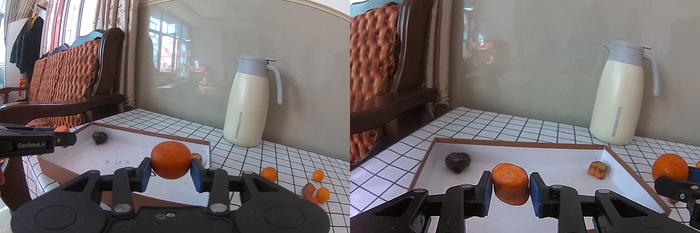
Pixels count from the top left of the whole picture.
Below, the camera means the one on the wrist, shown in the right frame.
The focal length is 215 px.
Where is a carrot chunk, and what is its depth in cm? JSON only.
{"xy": [510, 187], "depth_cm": 12.9}
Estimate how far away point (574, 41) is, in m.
0.598
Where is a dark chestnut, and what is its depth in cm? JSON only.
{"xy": [457, 162], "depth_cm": 33.0}
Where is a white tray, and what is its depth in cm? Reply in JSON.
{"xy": [637, 179], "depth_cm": 29.3}
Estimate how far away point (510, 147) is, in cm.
37.5
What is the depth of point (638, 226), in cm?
6.0
